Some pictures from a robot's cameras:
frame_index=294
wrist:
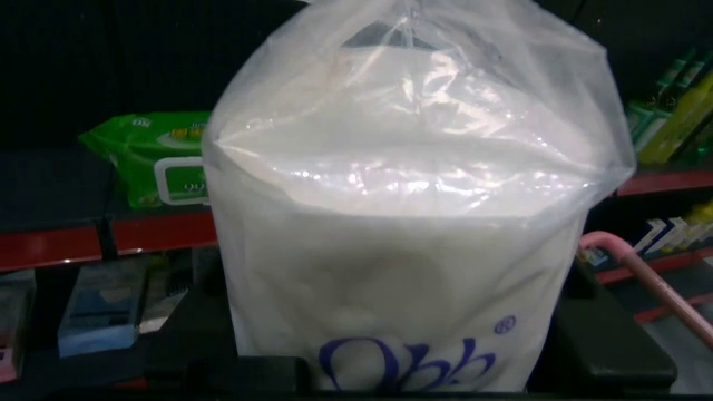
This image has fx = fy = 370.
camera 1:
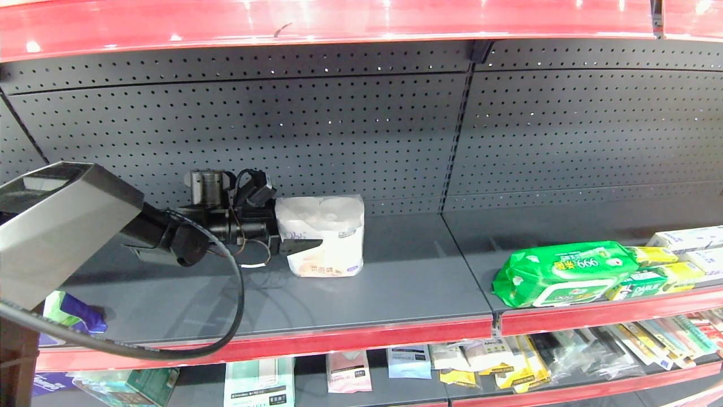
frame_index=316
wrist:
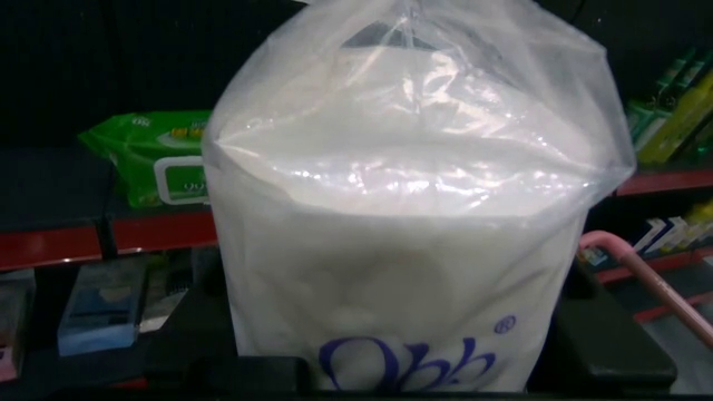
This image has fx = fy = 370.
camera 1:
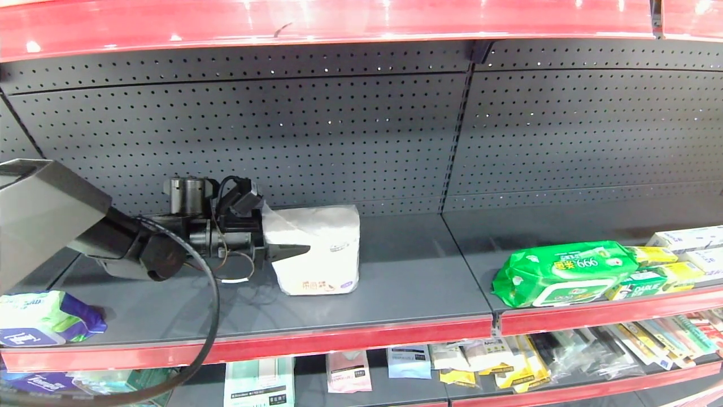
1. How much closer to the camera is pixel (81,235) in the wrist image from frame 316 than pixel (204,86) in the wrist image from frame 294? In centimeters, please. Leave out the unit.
21.3
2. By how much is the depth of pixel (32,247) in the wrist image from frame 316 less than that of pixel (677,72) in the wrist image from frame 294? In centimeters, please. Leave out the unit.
25.6
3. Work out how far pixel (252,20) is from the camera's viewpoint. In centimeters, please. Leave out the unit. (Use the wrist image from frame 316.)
55.4
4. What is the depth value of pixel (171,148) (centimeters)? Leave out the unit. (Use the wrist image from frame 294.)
34.8
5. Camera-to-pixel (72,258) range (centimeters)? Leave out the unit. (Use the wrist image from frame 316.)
38.7
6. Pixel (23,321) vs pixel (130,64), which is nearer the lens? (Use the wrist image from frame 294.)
pixel (130,64)
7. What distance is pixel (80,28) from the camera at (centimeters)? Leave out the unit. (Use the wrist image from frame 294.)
49.7
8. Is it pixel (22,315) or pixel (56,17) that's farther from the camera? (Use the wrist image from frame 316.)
pixel (22,315)
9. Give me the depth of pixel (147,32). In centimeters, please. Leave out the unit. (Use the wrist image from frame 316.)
52.5
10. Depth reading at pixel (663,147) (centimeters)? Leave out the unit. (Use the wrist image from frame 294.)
73.0
